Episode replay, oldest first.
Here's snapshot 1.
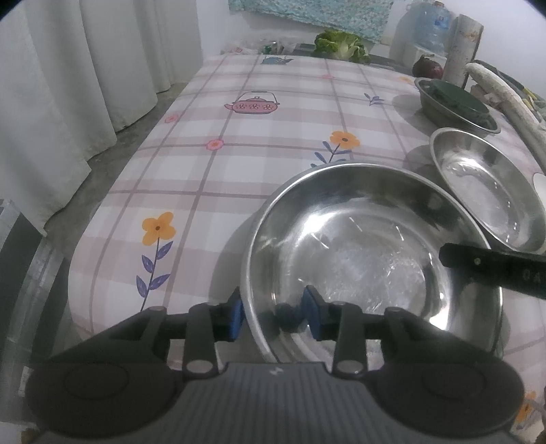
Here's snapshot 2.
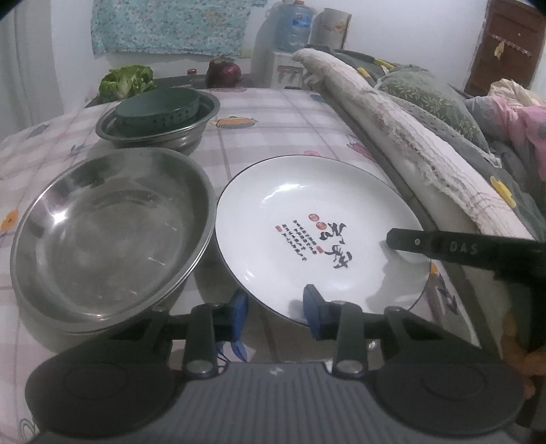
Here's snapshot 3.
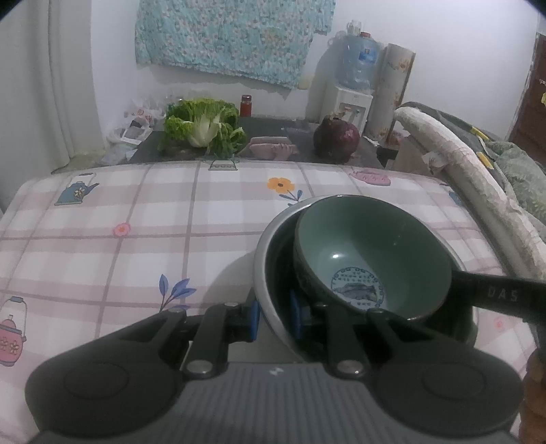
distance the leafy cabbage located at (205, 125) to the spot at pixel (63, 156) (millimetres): 1354
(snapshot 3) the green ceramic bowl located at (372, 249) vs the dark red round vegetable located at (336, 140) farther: dark red round vegetable
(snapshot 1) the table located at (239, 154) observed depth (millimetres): 262
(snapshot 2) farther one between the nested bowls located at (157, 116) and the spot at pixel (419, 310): nested bowls located at (157, 116)
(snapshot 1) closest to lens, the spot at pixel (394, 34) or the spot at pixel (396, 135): spot at pixel (396, 135)
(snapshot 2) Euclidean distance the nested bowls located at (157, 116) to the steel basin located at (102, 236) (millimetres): 145
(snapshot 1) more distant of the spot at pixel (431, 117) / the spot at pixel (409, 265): spot at pixel (431, 117)
